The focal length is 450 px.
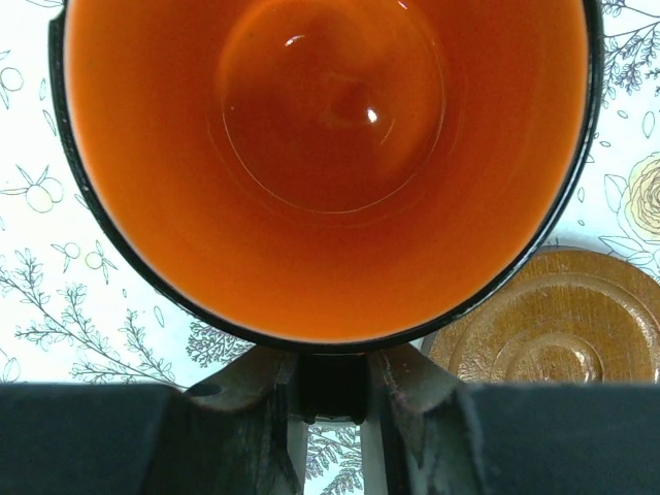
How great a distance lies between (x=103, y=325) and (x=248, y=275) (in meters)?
0.109

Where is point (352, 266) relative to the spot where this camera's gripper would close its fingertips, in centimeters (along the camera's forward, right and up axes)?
(-3.8, 0.4, 1.5)

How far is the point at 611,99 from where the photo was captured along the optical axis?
0.556ft

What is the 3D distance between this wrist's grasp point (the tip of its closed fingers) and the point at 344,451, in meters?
0.077

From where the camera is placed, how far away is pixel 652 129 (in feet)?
0.562

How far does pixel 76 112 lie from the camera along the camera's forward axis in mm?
77

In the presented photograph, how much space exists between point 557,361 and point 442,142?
0.347 ft

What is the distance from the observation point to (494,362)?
17.6 centimetres

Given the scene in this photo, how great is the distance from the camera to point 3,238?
0.172 meters

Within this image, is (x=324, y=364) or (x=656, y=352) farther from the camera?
(x=656, y=352)

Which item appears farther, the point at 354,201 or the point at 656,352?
the point at 656,352

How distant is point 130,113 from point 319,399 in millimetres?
77

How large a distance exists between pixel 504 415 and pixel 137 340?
0.175 metres

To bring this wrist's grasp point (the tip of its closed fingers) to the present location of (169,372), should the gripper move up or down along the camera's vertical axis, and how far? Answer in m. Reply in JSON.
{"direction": "down", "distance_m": 0.031}

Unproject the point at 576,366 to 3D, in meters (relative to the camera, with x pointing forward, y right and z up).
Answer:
(0.179, 0.101, -0.049)

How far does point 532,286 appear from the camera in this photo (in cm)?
17.0

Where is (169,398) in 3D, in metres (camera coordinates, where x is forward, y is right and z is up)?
(0.033, -0.012, -0.011)

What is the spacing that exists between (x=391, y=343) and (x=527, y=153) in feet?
0.158

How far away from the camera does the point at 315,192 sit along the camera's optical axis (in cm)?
15.2

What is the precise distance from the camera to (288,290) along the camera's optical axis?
0.099 meters

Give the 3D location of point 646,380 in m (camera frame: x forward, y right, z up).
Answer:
(0.175, 0.127, -0.053)

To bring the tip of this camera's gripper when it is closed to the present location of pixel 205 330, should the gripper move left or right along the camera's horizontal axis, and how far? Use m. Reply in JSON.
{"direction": "left", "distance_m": 0.051}

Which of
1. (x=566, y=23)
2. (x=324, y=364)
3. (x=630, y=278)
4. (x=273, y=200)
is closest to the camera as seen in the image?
(x=566, y=23)

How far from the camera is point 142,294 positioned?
0.579ft

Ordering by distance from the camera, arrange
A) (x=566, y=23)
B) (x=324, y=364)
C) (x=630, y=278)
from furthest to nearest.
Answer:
(x=630, y=278) → (x=324, y=364) → (x=566, y=23)

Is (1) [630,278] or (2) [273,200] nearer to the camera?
(2) [273,200]

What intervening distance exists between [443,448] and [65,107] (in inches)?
3.11
